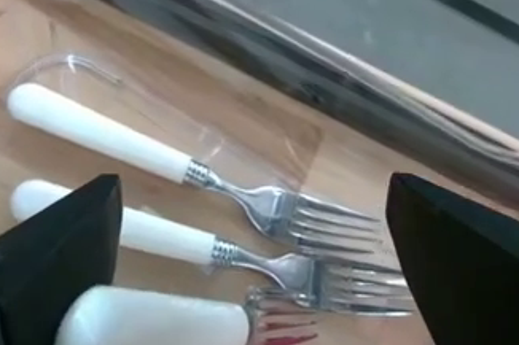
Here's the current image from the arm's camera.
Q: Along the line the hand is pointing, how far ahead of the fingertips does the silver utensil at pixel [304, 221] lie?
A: Around 4.3in to go.
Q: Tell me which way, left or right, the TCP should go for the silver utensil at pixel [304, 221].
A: Hmm, right.
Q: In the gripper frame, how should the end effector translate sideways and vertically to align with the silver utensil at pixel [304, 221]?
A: You'd move 1.2in right and 3.0in down.
